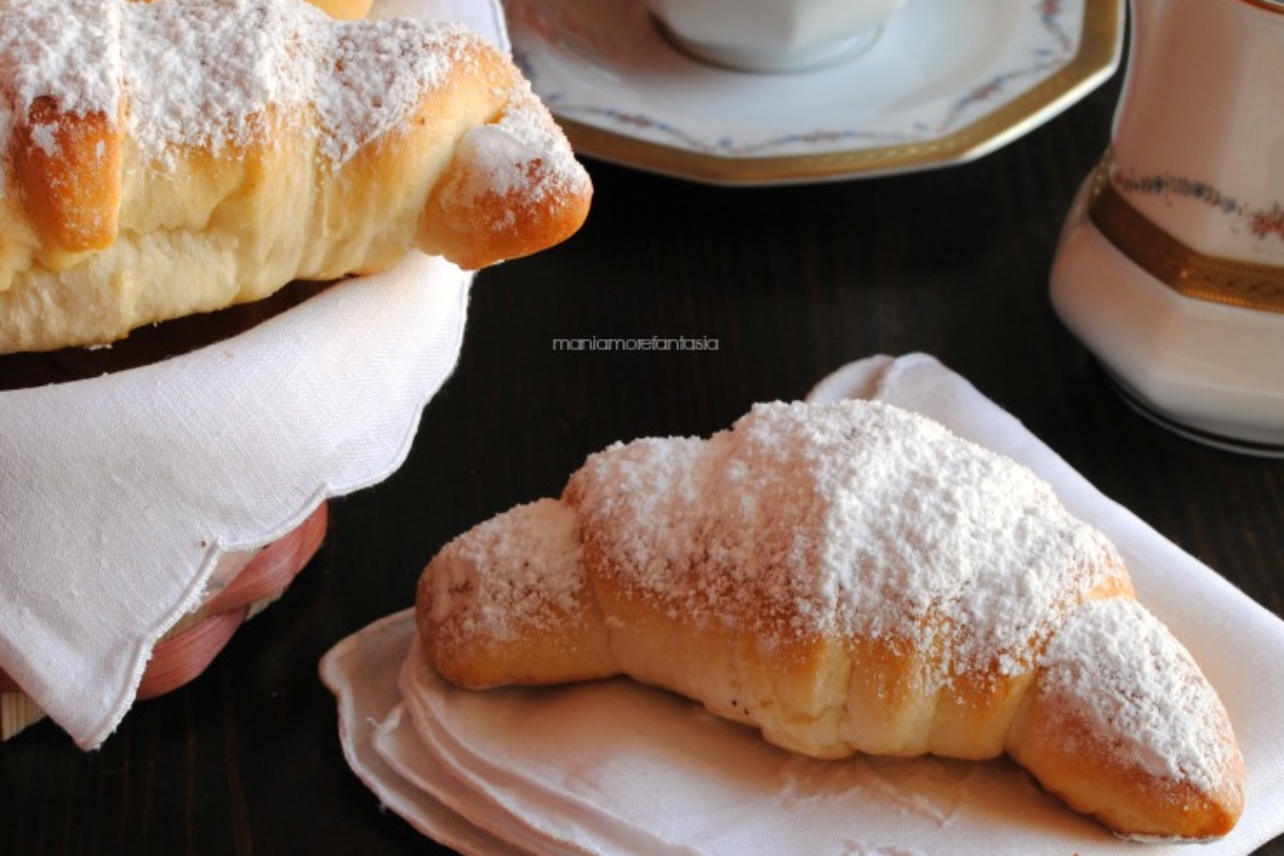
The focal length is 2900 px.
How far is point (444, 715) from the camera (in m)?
0.516
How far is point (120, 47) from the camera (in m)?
0.487
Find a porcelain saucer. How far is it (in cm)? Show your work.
Pixel: (816, 122)
Opposite edges: (515, 35), (1116, 54)
Span in the image = √((1116 - 515)² + (54 - 35)²) = 601 px
True span ≈ 14.0 cm
Depth = focal length · true span / span in the image = 2900 · 14.0 / 601 = 67.6 cm
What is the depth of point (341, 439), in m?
0.489
